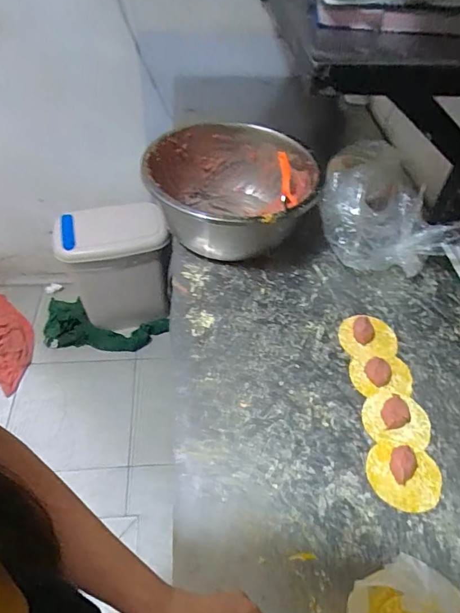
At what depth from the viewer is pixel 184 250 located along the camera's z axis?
0.755 m

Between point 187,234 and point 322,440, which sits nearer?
point 322,440

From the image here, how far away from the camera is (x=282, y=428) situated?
537mm

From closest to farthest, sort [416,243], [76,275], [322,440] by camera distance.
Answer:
[322,440] < [416,243] < [76,275]

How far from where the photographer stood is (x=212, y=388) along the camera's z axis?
571mm

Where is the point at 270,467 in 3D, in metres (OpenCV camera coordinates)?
(0.048, 0.191, 0.503)

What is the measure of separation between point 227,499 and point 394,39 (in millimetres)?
645

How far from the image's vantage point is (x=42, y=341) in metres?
1.561

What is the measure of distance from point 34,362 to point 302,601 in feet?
4.417

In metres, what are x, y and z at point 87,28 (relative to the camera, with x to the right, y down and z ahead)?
(-0.396, -0.772, 1.210)

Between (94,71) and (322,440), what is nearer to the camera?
(322,440)

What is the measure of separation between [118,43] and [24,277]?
918 mm

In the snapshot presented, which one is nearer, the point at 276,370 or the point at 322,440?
the point at 322,440

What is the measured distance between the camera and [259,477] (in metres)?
0.497

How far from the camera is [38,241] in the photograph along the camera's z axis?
154.6cm

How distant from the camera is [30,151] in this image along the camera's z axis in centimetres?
137.2

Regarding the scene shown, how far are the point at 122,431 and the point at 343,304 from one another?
96.7 cm

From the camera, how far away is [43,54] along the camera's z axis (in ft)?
4.011

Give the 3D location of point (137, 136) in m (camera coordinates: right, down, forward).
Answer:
(-0.297, -0.549, 1.396)

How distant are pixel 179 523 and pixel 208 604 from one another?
0.109m

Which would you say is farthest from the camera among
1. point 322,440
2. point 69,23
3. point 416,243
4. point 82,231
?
point 82,231

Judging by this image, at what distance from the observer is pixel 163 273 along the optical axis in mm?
1385

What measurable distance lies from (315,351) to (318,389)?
63mm
